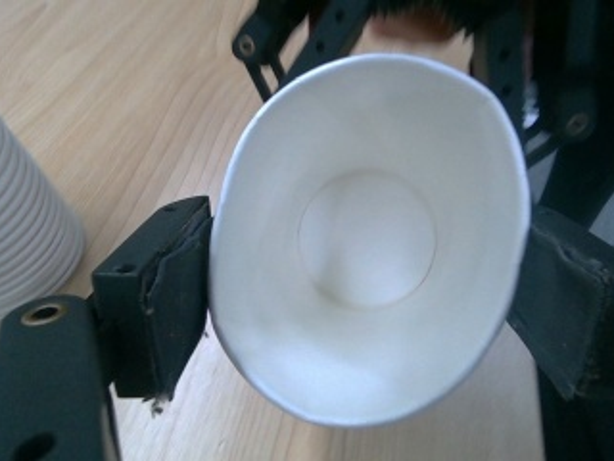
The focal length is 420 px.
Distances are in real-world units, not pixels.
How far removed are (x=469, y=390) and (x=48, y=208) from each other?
209 millimetres

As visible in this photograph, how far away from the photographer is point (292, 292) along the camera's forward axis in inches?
4.17

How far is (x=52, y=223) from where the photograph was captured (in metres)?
0.20

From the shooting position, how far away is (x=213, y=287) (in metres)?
0.09

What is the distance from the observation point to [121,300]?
0.07 metres

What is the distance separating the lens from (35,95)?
292 mm

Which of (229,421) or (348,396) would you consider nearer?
(348,396)

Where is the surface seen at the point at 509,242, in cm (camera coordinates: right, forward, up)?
(4.3, 8.7, -0.3)

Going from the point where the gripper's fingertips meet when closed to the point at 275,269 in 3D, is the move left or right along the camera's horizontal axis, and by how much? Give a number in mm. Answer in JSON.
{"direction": "left", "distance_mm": 23}

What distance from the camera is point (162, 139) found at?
10.66 inches

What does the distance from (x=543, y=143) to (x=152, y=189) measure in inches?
8.07

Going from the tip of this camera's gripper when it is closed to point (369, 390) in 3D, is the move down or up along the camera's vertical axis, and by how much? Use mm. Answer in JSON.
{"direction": "down", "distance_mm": 27}

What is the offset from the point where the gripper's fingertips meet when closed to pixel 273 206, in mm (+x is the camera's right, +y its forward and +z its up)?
(-23, -12, 13)

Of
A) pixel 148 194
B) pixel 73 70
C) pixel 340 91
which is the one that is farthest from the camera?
pixel 73 70

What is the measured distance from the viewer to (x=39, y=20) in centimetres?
34.2

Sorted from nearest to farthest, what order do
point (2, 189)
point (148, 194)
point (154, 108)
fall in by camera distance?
point (2, 189), point (148, 194), point (154, 108)

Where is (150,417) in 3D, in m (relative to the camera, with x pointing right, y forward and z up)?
(-0.066, 0.180, -0.080)

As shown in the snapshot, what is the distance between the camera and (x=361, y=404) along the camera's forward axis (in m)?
0.09

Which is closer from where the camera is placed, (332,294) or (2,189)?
(332,294)

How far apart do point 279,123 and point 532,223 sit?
59 mm

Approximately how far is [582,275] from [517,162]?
2.6 centimetres

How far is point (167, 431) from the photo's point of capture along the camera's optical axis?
0.18m

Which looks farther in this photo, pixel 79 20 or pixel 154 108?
pixel 79 20

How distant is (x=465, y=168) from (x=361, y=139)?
2.5 cm

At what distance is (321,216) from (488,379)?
134mm

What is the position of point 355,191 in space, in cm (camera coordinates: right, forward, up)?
(1.3, 10.8, 1.0)

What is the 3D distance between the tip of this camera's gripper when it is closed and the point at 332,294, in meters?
0.01
